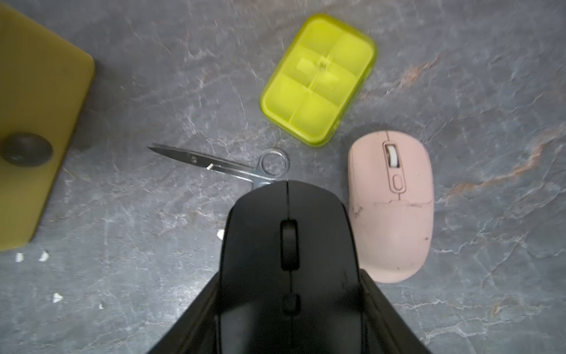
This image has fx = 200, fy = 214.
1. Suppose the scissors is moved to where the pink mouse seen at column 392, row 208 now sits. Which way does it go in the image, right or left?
Right.
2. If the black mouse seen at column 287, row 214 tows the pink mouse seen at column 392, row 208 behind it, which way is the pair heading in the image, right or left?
Left.
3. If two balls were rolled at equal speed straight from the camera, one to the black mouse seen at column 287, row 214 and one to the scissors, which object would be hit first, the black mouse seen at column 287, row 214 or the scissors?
The black mouse.
